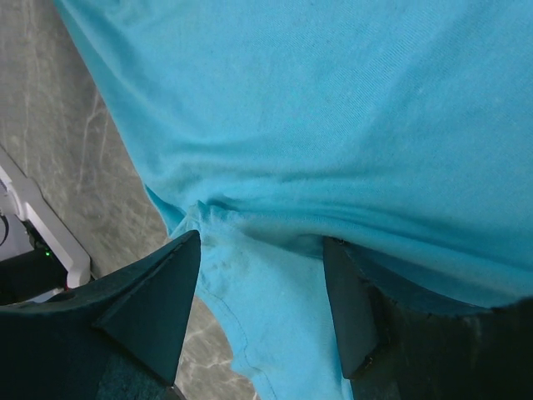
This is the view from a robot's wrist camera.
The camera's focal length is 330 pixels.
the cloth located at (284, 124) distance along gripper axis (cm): 3.6
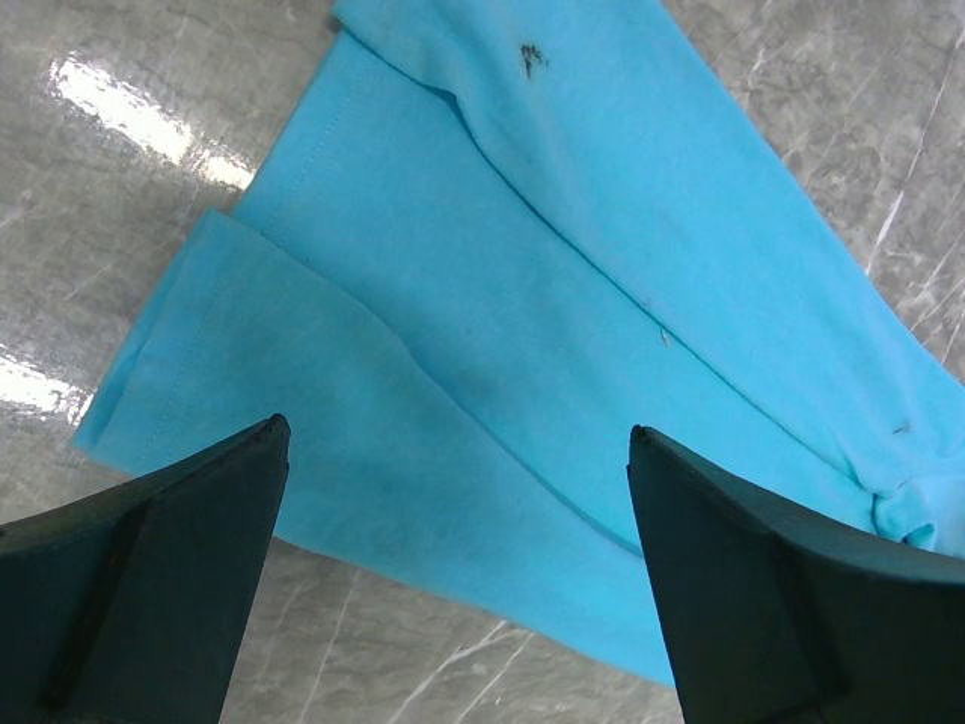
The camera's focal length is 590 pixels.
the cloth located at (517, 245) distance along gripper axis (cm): 10.2
